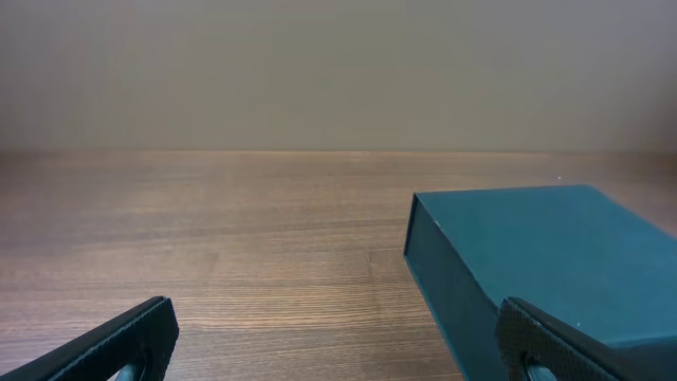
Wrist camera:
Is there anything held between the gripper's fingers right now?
No, the gripper is open and nothing is held between its fingers.
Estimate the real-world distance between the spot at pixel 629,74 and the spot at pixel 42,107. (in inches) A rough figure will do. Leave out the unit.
39
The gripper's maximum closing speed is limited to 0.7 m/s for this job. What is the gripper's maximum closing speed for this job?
The maximum closing speed is 0.7 m/s.
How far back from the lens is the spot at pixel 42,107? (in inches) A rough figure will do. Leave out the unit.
22
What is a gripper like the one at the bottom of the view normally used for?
Grasping and moving objects
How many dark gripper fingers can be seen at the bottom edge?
Two gripper fingers can be seen.
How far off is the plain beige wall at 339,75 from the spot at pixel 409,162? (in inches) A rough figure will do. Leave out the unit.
7
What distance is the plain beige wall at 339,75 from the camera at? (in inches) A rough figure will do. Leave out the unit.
22
